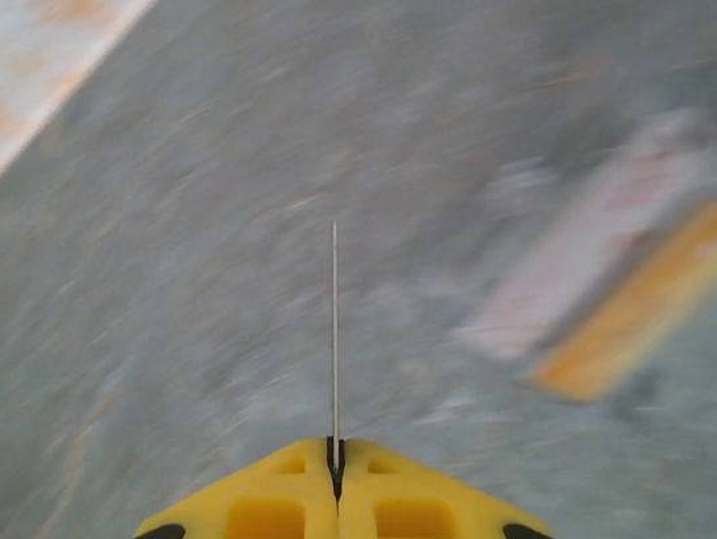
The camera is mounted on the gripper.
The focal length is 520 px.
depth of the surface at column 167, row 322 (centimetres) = 36
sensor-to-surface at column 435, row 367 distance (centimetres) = 28
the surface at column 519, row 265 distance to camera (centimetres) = 26
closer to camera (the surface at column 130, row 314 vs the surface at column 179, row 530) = surface at column 179, row 530
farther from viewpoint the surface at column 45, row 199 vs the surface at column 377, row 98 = surface at column 45, row 199
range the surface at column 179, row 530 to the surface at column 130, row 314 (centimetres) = 35
